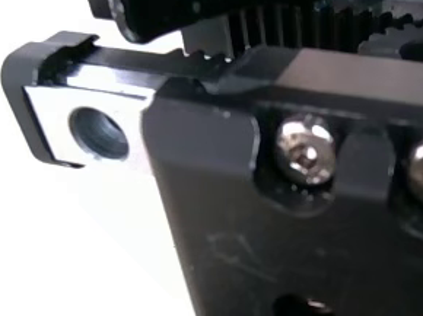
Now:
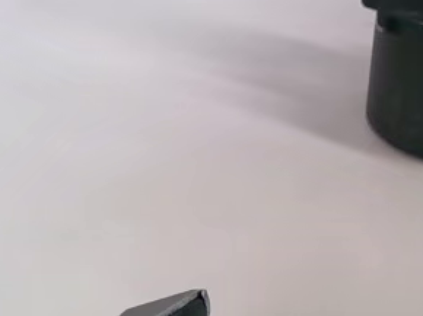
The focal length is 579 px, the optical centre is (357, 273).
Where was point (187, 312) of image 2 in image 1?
on the gripper
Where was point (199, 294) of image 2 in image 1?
out of view
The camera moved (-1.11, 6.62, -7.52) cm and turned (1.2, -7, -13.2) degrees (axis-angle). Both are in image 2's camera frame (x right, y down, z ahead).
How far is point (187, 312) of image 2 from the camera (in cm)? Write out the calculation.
Match in image 1: it moves with the camera, so can't triangulate
Estimated depth ≈ 8.8 cm
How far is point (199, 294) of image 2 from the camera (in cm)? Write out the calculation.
Match in image 1: out of view, so can't triangulate
Estimated depth ≈ 9.2 cm
